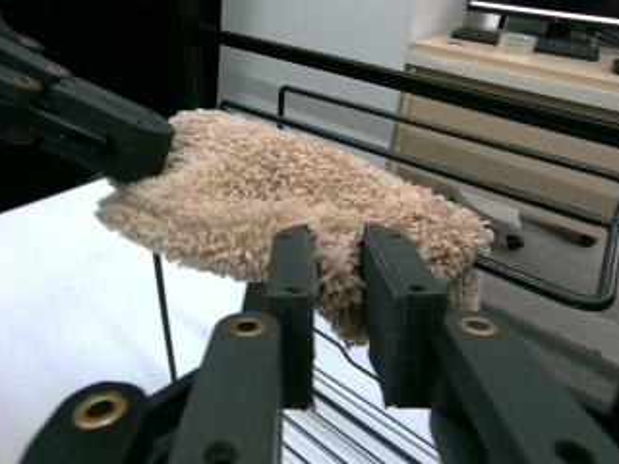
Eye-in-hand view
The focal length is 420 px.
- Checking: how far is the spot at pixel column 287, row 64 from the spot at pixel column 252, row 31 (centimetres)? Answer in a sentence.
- A straight line from the spot at pixel column 287, row 64 to the spot at pixel column 252, row 31 would be 18.7 centimetres long.
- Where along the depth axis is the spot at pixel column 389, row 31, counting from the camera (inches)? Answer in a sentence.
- Measured from the camera, the spot at pixel column 389, row 31 is 50.9 inches away.
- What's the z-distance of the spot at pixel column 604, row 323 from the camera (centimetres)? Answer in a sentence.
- The spot at pixel column 604, row 323 lies at roughly 138.3 centimetres from the camera.
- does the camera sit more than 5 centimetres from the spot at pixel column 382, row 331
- yes
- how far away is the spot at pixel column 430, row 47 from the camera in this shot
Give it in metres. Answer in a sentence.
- In this image, the depth of the spot at pixel column 430, row 47 is roughly 1.260 metres.
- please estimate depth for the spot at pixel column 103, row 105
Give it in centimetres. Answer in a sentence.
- From the lens, the spot at pixel column 103, row 105 is about 14.6 centimetres away.
